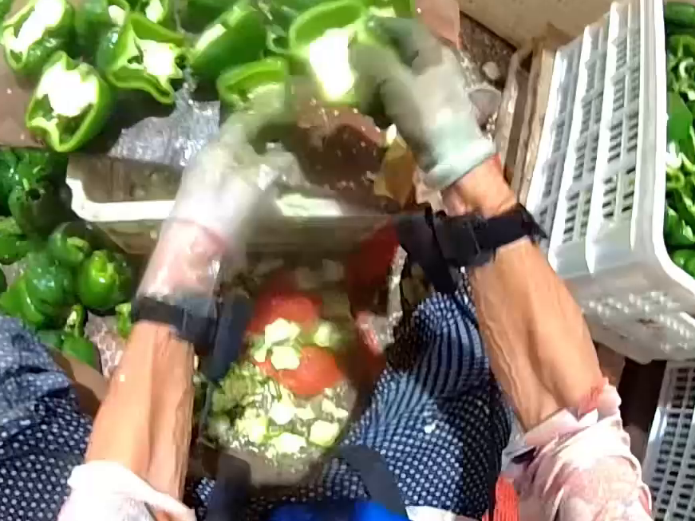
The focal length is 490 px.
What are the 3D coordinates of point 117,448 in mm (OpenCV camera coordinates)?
(-145, 118, 270)

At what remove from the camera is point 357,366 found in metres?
0.72

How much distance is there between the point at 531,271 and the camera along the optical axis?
1.011 feet

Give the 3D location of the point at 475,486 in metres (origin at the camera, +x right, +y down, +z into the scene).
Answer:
(0.128, 0.221, 0.436)

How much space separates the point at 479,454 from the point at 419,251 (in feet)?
0.75

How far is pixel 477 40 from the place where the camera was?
94.9 cm

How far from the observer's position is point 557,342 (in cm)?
30.0

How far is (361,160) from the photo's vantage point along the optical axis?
0.47 meters

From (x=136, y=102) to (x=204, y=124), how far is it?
71 millimetres

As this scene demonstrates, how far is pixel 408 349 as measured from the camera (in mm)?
546

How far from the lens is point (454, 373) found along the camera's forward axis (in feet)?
1.62

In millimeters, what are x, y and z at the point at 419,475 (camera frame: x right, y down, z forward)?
(69, 201, 427)

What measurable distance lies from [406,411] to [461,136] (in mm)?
288

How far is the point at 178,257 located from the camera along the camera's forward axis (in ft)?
1.05

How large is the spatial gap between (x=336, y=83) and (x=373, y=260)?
40.7 cm

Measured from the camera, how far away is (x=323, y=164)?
458mm

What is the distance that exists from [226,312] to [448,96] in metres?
0.22

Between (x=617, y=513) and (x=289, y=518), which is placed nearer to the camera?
(x=617, y=513)

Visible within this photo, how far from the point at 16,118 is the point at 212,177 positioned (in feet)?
0.82

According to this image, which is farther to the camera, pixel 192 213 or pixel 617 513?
pixel 192 213
